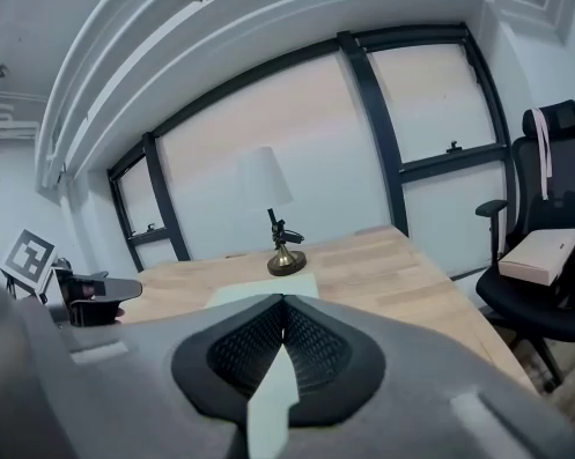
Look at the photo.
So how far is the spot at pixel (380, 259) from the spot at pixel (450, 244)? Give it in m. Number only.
0.872

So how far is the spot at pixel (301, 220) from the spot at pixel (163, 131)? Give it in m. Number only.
1.291

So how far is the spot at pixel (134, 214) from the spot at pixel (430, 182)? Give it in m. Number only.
2.562

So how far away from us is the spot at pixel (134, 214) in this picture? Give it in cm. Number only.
154.1

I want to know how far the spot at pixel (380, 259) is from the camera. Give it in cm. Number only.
43.3

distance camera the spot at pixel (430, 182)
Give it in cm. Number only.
78.9

